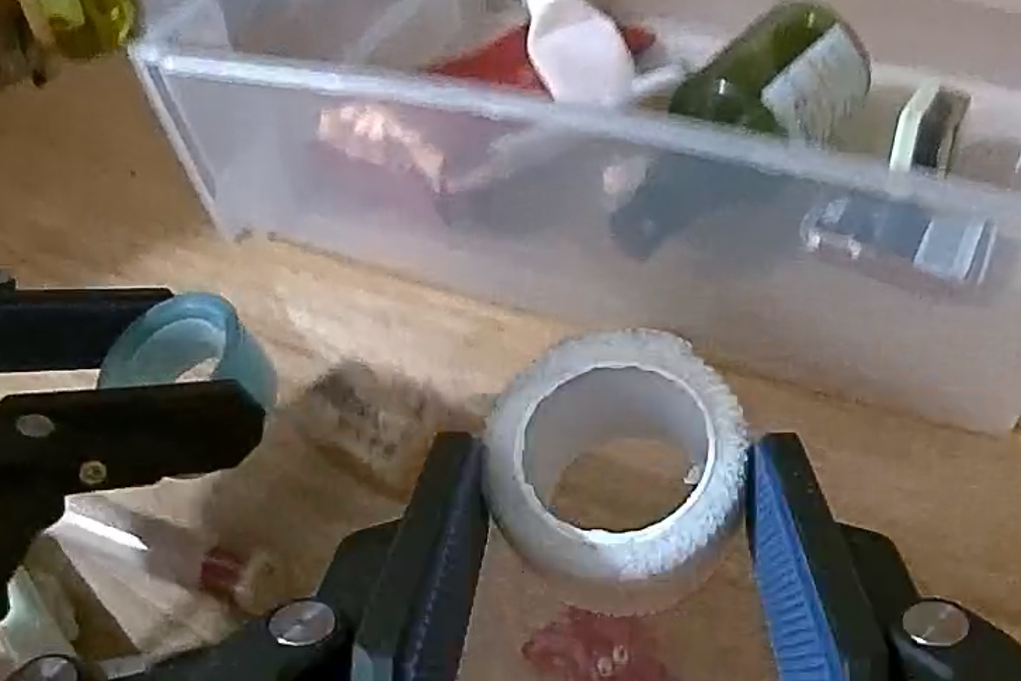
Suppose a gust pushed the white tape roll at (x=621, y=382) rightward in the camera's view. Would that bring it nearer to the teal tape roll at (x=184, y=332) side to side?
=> no
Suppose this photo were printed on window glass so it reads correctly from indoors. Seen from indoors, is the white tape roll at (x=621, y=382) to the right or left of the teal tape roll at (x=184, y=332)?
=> right
